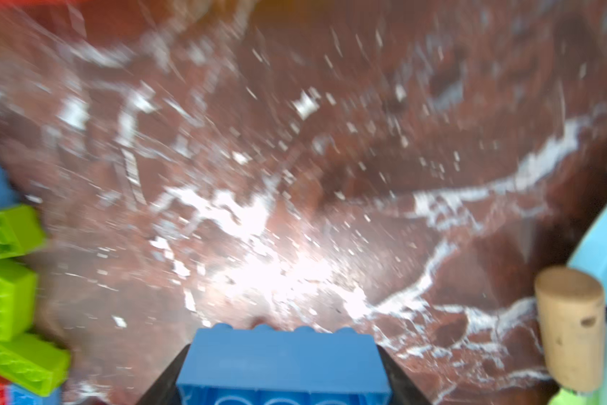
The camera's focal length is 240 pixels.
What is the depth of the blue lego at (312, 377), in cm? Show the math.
True size ≈ 5.4 cm
Edges: (178, 377), (387, 377)
Apparent size = 387 − 178 = 209 px
Distance = focal length × true size / apparent size = 240 × 5.4 / 209 = 6.2 cm
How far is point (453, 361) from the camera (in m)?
0.174
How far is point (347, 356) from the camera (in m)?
0.067
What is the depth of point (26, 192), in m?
0.191
